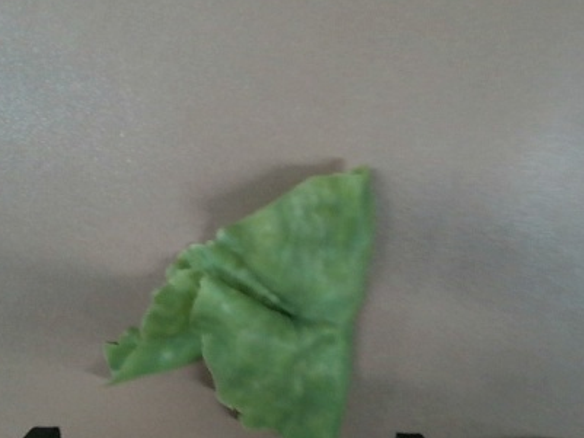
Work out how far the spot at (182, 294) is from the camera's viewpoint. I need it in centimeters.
Maybe 22.0 centimeters.

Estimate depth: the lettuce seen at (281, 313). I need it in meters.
0.221 meters from the camera.

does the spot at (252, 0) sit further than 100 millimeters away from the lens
yes

